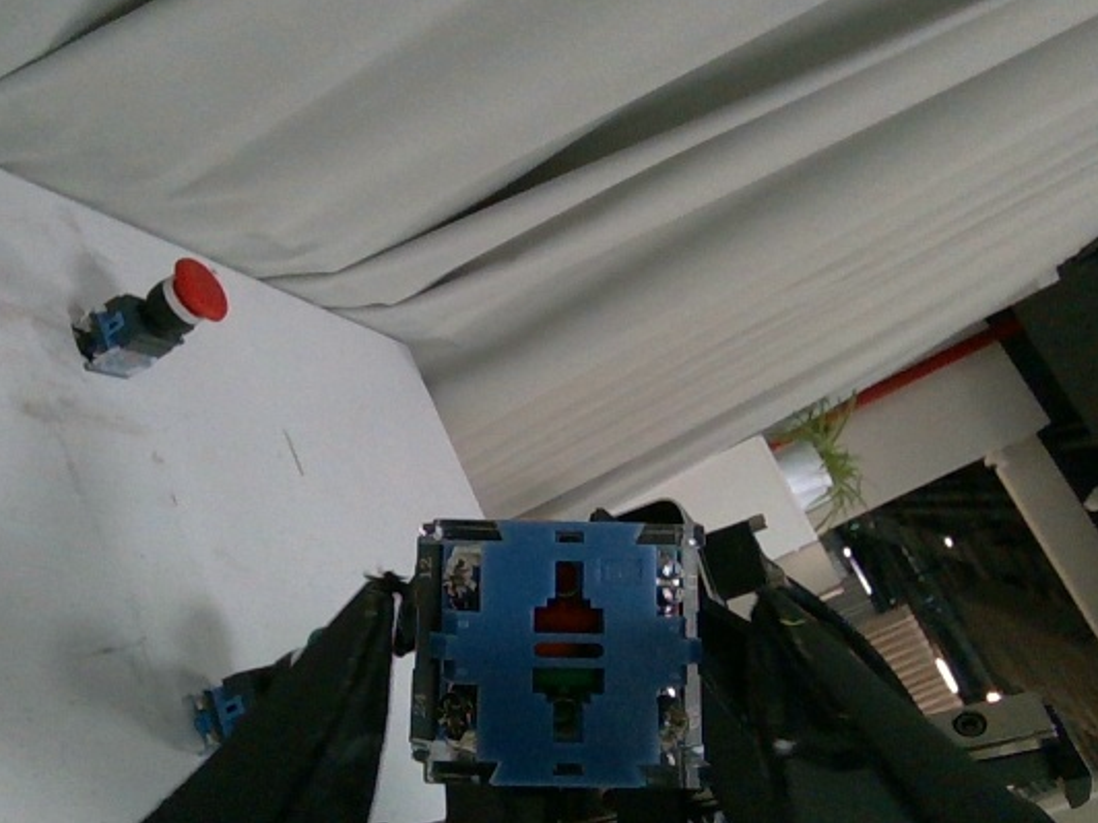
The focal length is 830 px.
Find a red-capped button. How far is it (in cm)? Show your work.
Pixel: (201, 291)
Endpoints: (175, 266), (224, 314)
Apparent size = √((224 - 175)² + (314 - 266)²) = 69 px
Physical size ≈ 3.6 cm
Distance = focal length × physical size / apparent size = 830 × 3.6 / 69 = 43.3 cm
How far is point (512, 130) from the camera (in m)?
0.598
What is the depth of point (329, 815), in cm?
7.4
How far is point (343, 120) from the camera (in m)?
0.516
